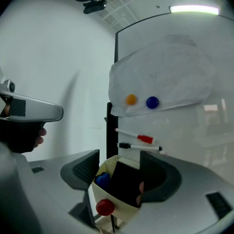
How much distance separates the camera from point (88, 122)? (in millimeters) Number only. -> 476
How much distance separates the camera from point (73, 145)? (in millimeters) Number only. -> 376
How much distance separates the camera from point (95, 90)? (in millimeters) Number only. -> 557
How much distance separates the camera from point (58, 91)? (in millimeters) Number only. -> 337
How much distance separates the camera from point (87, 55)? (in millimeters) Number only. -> 499
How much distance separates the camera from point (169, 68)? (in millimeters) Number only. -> 119
